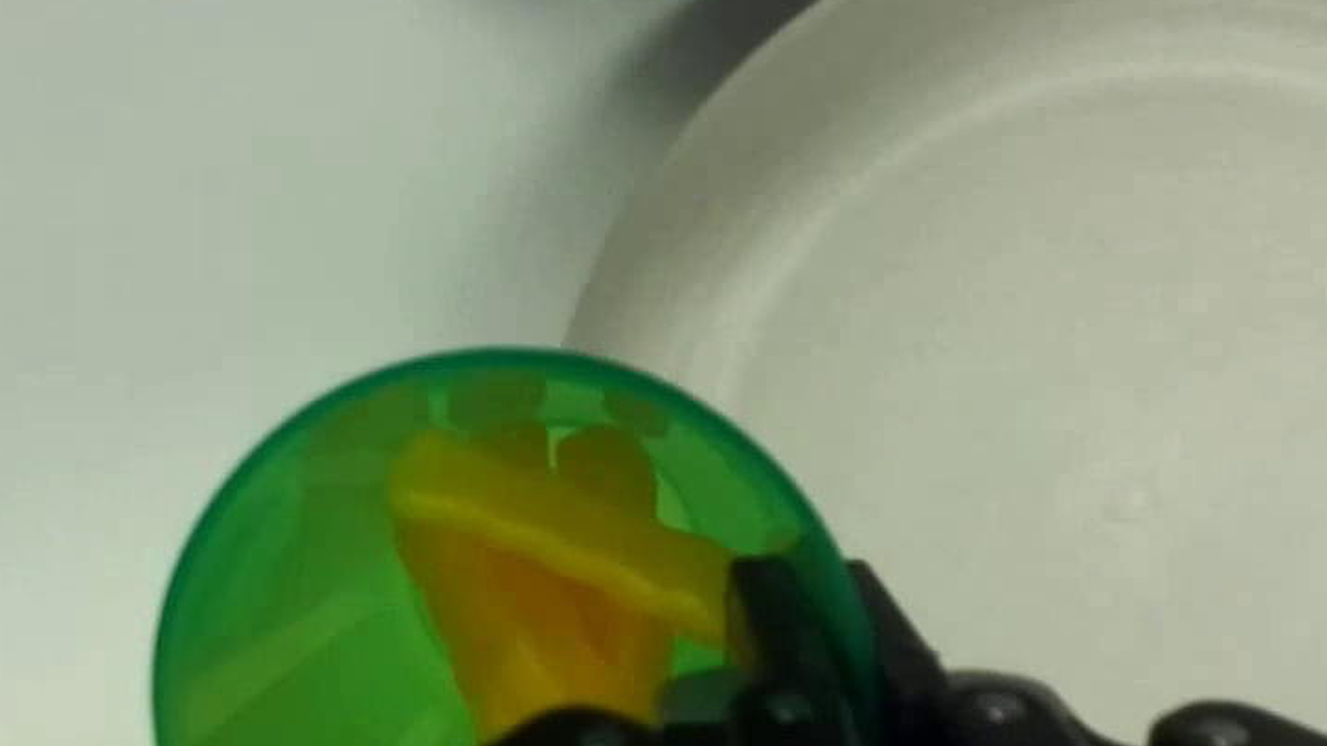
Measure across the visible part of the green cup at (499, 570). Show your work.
Real span ~ 8.7 cm
Endpoints: (151, 692), (784, 472)
Span in the image = sqrt((784 - 151)**2 + (692 - 472)**2) = 670 px
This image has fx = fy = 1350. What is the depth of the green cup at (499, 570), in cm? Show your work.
Distance from the camera = focal length * real span / span in the image = 1350 * 8.7 / 670 = 17.5 cm
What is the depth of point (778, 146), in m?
0.279
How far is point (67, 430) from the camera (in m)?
0.335
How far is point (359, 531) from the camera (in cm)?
18.2
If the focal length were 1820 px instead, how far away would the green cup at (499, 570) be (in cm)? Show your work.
Distance from the camera = focal length * real span / span in the image = 1820 * 8.7 / 670 = 23.6 cm
